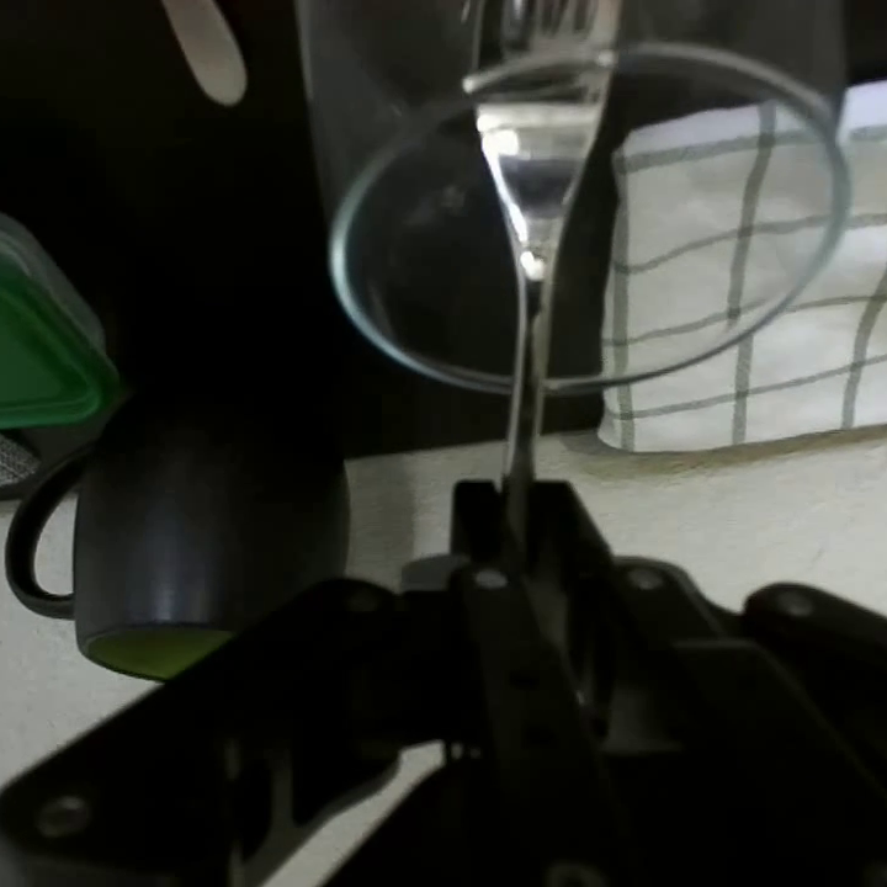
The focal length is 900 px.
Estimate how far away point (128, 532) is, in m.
0.310
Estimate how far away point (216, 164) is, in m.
0.260
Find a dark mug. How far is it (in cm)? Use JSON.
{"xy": [208, 482], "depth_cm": 31.2}
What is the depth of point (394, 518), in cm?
41.0
